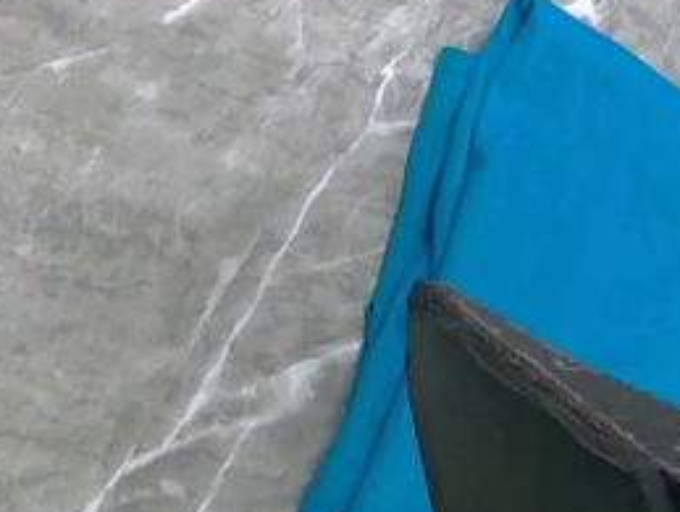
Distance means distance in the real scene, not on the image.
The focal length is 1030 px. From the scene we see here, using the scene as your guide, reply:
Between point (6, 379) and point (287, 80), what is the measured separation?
0.142 m

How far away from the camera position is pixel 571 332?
1.243 ft

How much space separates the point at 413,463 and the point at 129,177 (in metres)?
0.130

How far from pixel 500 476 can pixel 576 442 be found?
2.2cm

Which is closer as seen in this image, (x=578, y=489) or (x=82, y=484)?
(x=578, y=489)

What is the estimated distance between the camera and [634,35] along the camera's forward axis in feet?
1.415

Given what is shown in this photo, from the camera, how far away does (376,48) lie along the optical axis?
0.380 metres

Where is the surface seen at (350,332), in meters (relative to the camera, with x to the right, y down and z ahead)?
(0.002, 0.026, 0.363)

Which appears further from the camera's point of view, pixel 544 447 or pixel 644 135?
pixel 644 135

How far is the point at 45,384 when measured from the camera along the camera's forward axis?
1.034 feet

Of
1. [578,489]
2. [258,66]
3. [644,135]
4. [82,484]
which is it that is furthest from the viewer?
[644,135]

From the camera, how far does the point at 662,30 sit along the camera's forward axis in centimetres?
43.8

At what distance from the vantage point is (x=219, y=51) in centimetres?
35.3

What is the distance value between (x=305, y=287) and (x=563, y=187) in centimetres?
10.0

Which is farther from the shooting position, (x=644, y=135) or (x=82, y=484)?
(x=644, y=135)

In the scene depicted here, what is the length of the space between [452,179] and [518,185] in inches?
0.94

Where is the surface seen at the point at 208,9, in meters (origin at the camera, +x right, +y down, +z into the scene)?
(-0.046, -0.086, 0.353)

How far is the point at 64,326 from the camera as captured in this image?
32.0 cm

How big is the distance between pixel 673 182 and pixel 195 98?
0.186 meters

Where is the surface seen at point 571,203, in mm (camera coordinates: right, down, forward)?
(80, -19, 385)

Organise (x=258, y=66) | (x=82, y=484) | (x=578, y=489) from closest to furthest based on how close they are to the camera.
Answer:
(x=578, y=489), (x=82, y=484), (x=258, y=66)

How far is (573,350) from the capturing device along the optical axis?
0.379 metres

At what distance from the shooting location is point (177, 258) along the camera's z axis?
338mm
